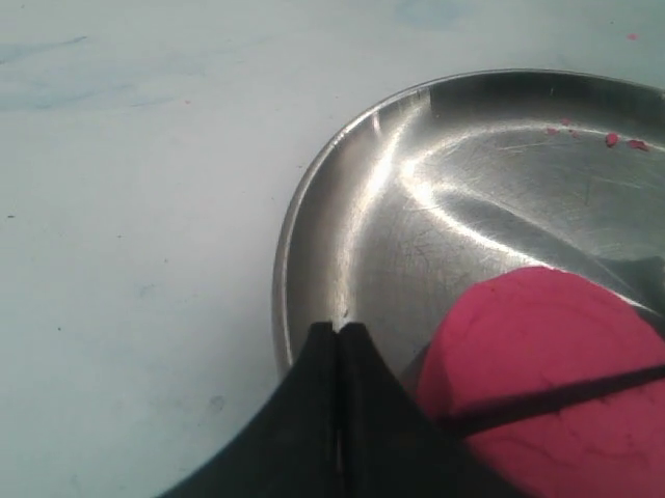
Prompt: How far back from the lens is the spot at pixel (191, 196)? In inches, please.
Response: It's roughly 7.6 in from the lens.

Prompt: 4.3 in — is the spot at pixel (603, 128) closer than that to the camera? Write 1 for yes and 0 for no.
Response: 0

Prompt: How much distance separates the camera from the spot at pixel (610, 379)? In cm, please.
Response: I'd say 12.1 cm.

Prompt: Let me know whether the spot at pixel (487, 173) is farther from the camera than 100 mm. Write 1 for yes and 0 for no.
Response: 1

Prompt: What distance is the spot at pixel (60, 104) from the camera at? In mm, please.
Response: Estimated at 223 mm.

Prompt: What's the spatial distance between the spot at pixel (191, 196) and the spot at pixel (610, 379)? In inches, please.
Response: Approximately 5.7 in.

